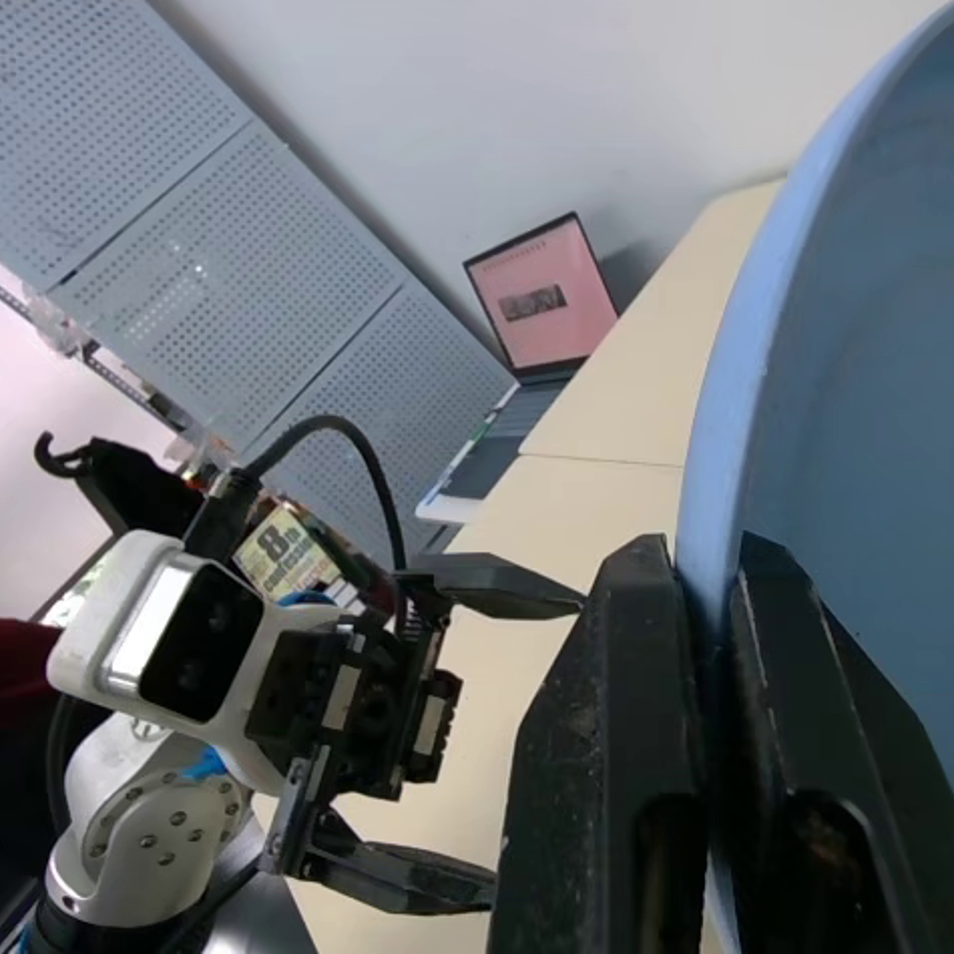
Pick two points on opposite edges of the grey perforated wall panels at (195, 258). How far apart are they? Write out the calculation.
Actual span ≈ 39.9 cm
Endpoints: (118, 355), (286, 145)
Apparent span = √((286 − 118)² + (355 − 145)²) = 269 px
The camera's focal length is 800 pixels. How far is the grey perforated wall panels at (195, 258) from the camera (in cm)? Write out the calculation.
Distance from the camera = focal length × actual span / apparent span = 800 × 39.9 / 269 = 118.7 cm
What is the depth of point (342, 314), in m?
1.258
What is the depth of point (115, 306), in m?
1.084
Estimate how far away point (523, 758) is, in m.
0.065
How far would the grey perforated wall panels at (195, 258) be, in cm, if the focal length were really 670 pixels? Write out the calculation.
Distance from the camera = focal length × actual span / apparent span = 670 × 39.9 / 269 = 99.4 cm
